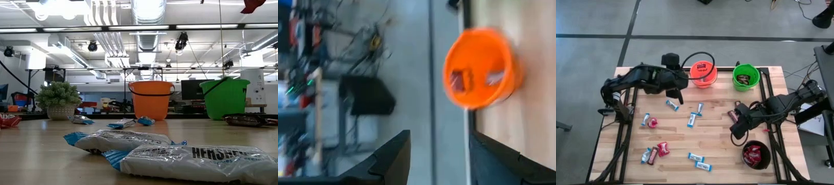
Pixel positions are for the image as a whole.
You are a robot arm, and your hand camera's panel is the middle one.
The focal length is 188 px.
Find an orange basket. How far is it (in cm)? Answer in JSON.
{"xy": [479, 68], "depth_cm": 49.4}
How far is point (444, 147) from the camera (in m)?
1.79
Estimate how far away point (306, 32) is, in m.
2.49
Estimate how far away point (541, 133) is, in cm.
40.8
